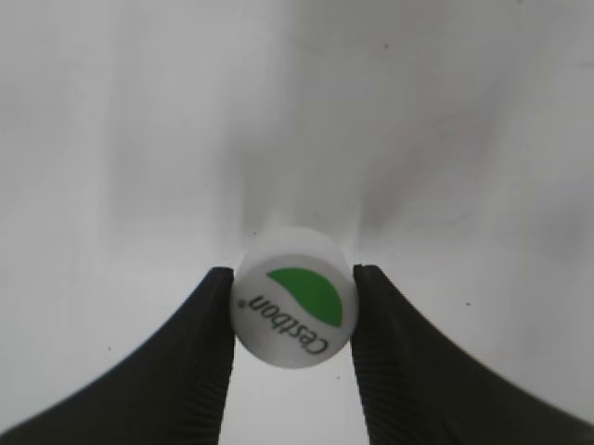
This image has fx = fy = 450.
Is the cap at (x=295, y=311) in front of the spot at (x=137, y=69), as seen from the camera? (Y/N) Y.
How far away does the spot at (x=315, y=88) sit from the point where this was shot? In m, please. About 0.13 m.
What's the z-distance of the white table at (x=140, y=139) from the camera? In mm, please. 135 mm from the camera.
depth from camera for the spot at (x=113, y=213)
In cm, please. Maybe 14 cm.
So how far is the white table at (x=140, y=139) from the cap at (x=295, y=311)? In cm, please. Somewhere around 7 cm.
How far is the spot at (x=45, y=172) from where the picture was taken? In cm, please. Roughly 14 cm from the viewpoint.
